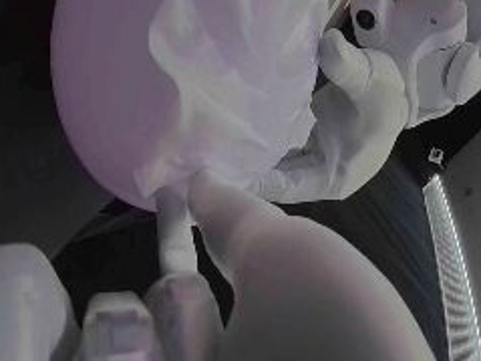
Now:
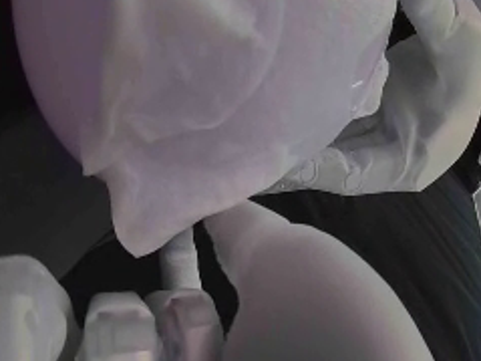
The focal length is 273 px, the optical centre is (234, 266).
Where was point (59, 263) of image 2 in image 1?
[52, 259]
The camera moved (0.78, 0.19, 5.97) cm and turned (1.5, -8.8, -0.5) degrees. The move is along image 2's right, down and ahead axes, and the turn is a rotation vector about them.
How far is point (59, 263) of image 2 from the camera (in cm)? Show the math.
Match in image 1: (52, 259)
Lens distortion: too large to triangulate
Depth by eye ≈ 22.0 cm
